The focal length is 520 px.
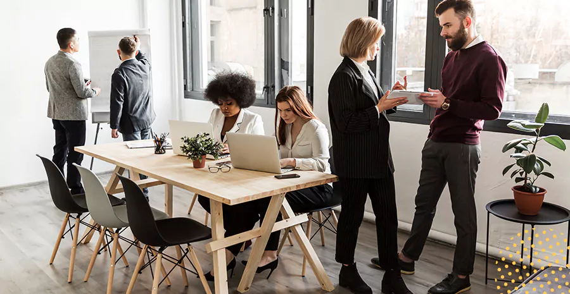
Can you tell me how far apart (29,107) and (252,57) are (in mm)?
2515

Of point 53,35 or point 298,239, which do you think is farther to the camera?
point 53,35

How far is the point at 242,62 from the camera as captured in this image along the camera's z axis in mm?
5840

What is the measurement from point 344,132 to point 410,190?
1.47 meters

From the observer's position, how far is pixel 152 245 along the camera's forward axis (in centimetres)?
263

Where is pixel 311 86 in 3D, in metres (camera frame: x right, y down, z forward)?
(0.26, -0.58, 4.89)

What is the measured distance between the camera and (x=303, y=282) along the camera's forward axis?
10.5 ft

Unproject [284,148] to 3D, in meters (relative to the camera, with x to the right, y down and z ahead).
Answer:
(0.00, 0.01, 3.45)

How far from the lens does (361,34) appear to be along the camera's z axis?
9.22 ft

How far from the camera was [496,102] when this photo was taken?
2791mm

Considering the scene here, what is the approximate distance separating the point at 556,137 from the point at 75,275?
3.04 metres

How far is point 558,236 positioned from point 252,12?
3702 millimetres

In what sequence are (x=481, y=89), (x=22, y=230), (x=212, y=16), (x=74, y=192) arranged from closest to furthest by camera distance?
(x=481, y=89)
(x=22, y=230)
(x=74, y=192)
(x=212, y=16)

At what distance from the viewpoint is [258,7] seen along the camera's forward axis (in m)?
5.47

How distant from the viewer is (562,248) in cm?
325

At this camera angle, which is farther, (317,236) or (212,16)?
(212,16)

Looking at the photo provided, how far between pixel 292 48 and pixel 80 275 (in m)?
2.96

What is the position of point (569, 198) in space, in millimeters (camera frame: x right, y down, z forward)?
(1775, 321, 3223)

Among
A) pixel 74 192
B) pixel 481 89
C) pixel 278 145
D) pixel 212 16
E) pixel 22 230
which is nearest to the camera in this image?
pixel 481 89

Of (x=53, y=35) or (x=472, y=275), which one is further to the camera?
(x=53, y=35)

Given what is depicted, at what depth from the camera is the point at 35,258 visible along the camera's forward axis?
11.9ft

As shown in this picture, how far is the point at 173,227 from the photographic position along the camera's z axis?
9.48 feet

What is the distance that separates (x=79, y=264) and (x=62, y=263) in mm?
125
